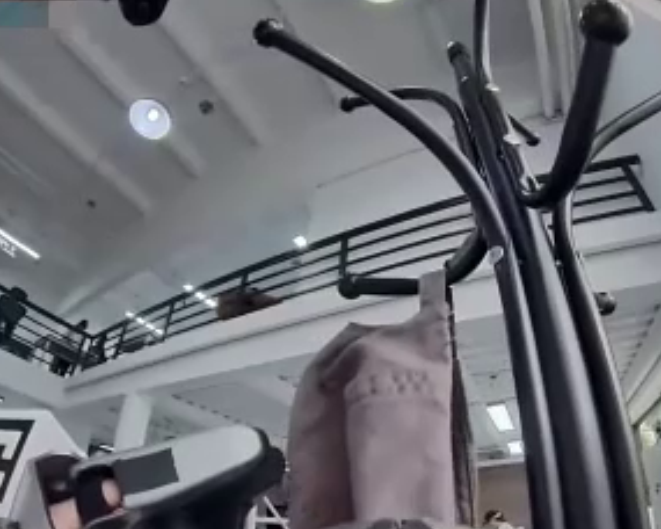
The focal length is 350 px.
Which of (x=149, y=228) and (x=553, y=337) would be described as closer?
(x=553, y=337)

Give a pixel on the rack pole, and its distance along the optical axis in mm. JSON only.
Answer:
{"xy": [546, 302], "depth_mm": 166}

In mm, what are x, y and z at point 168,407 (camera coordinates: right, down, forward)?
(-2433, 1958, 4703)

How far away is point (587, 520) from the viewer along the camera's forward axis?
0.094m

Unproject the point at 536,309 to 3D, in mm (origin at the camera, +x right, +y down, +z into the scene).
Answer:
(111, 21, 167)

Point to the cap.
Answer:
(376, 428)

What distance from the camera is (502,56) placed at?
3619 millimetres

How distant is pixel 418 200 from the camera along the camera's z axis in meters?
3.343

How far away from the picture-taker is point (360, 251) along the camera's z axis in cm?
325.1

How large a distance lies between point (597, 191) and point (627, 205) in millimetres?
269

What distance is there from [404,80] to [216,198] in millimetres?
3151

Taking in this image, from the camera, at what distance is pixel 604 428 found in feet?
0.402

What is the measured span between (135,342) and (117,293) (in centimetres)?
236.3

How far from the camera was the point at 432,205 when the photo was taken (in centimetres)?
307.2

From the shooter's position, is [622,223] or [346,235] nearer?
[622,223]

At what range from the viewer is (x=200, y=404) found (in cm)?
474.0

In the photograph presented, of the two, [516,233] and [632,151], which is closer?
[516,233]

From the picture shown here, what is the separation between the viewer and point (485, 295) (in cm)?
205.0

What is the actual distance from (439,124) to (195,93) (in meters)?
3.378
